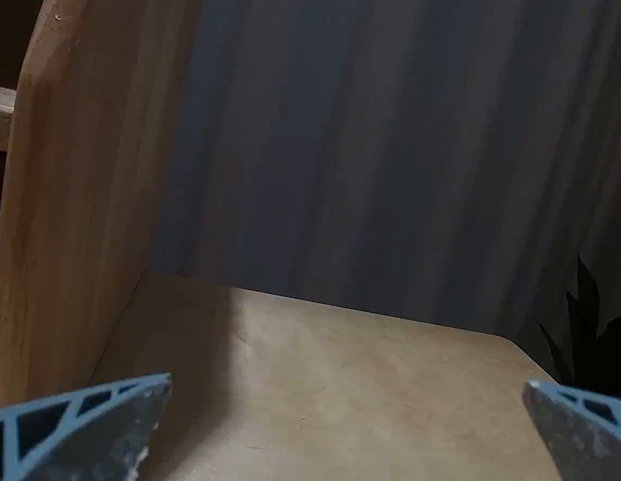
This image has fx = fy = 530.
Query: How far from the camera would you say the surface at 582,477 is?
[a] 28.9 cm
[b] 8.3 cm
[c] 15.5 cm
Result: [b] 8.3 cm
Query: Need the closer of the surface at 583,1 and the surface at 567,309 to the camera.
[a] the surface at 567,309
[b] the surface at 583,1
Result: [b] the surface at 583,1
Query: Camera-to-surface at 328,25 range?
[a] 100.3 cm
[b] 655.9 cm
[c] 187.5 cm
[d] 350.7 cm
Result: [a] 100.3 cm
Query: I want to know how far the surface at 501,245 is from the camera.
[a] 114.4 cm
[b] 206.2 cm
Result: [a] 114.4 cm
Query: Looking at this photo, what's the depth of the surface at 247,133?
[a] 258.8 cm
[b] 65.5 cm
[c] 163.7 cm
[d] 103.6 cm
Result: [d] 103.6 cm
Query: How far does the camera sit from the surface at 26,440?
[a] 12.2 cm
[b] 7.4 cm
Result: [b] 7.4 cm
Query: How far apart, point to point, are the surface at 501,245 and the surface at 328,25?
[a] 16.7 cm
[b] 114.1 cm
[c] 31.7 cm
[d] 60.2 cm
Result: [d] 60.2 cm
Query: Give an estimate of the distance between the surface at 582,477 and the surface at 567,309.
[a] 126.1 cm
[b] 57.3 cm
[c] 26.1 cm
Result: [a] 126.1 cm
